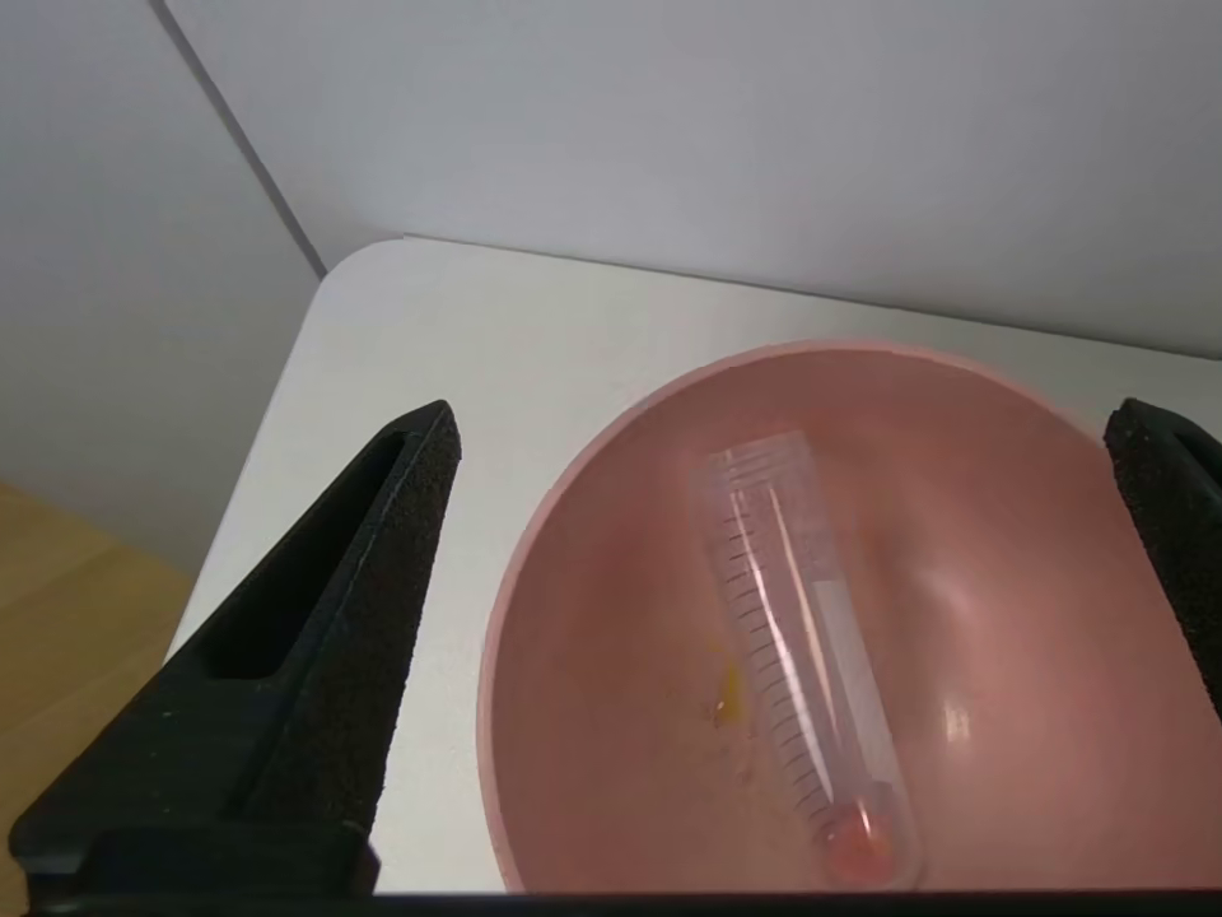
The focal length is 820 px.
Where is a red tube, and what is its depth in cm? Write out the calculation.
Location: (798, 661)
Edge pixels: (751, 686), (866, 654)
Apparent size = √((866 - 751)² + (686 - 654)²) = 119 px
Real size ≈ 3.2 cm
Distance from the camera = focal length × real size / apparent size = 820 × 3.2 / 119 = 22.1 cm
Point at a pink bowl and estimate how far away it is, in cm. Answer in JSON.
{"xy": [578, 508], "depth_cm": 17.2}
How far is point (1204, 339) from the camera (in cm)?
27.5
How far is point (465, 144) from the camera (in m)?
0.233
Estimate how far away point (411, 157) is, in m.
0.240
